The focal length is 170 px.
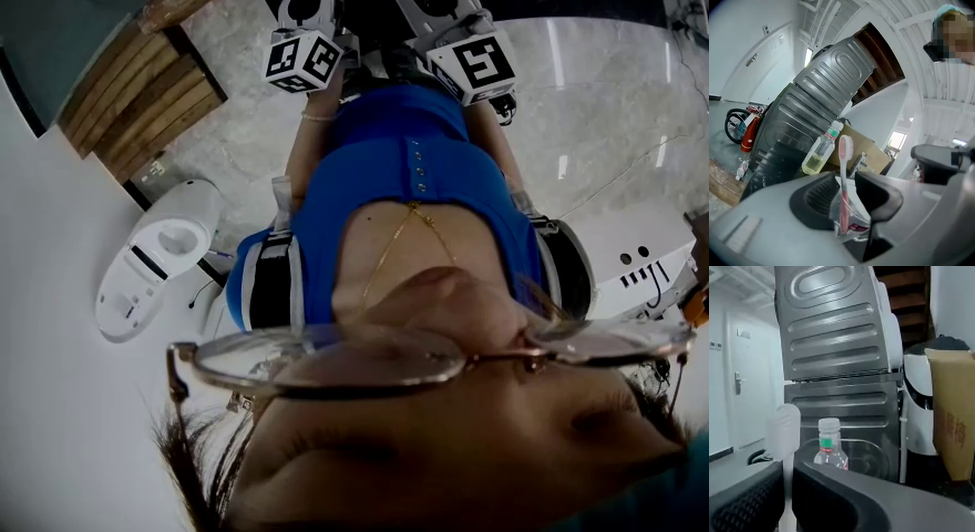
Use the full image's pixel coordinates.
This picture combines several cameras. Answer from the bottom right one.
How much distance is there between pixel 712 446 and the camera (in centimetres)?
166.7

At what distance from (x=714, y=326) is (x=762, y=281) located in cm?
90.2

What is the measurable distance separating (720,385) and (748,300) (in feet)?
4.74

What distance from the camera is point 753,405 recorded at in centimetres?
238.8

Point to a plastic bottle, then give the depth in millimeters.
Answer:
(829, 443), 316 millimeters

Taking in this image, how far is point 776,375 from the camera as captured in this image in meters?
3.01

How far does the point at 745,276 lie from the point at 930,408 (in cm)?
247.2

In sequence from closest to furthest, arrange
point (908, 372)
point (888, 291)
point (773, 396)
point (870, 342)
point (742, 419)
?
point (870, 342), point (908, 372), point (888, 291), point (742, 419), point (773, 396)

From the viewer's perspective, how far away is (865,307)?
2.137 feet

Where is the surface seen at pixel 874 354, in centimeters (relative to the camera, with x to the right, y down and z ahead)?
(13.1, -17.2, 66.8)

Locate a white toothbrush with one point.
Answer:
(787, 437)

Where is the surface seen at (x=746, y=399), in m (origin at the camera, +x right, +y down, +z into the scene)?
(-1.396, 0.028, 2.245)

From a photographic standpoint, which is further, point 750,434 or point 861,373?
point 750,434

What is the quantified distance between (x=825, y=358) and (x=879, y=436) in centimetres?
38.4

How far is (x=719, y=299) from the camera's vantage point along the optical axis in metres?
1.67

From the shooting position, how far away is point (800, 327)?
0.71 meters

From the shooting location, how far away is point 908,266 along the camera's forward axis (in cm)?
149.0

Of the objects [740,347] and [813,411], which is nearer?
[813,411]

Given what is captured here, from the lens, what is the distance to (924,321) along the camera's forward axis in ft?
6.64
